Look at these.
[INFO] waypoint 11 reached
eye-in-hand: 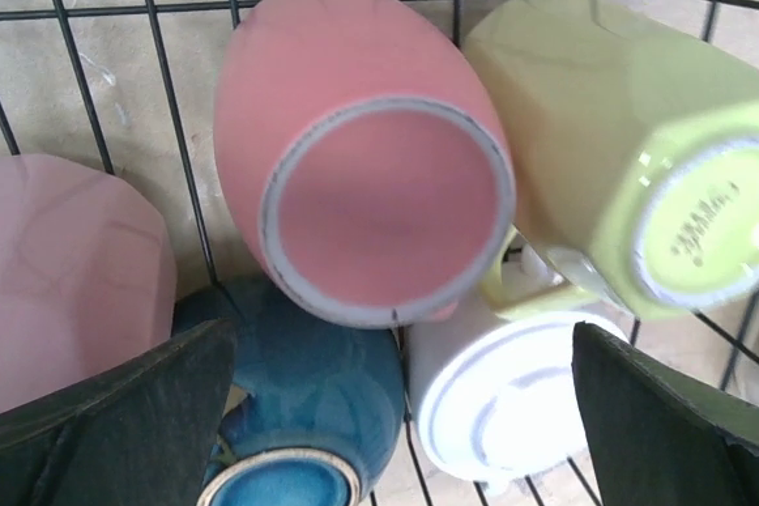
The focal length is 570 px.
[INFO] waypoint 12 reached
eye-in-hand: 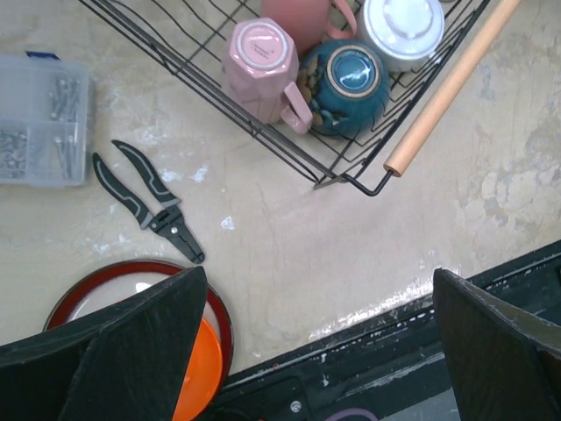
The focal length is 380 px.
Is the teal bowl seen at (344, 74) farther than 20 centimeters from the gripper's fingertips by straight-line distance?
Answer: Yep
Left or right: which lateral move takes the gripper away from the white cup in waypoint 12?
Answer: left
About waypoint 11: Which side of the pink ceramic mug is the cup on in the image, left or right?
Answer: right
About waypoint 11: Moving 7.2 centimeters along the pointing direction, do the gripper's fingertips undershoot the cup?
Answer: Nope
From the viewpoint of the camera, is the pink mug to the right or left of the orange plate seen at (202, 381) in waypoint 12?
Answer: right
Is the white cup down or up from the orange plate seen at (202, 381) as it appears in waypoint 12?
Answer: up
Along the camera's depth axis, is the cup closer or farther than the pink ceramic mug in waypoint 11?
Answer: farther
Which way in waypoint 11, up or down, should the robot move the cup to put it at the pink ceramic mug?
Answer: up
